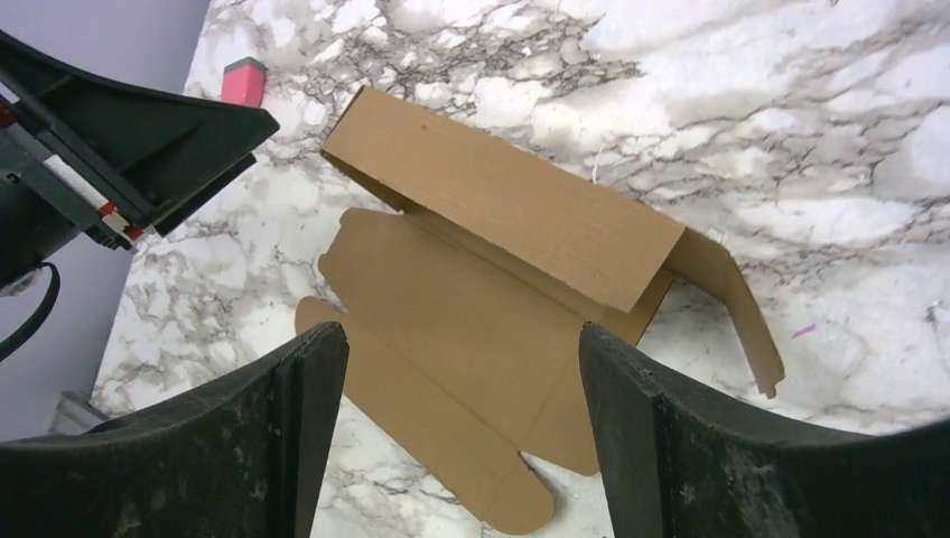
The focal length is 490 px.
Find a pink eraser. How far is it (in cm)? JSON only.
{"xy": [245, 73], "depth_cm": 49.0}
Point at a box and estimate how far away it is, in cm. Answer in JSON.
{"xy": [519, 252], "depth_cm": 21.3}
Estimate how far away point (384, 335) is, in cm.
36.6
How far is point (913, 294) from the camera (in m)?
0.23
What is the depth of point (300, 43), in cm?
49.0
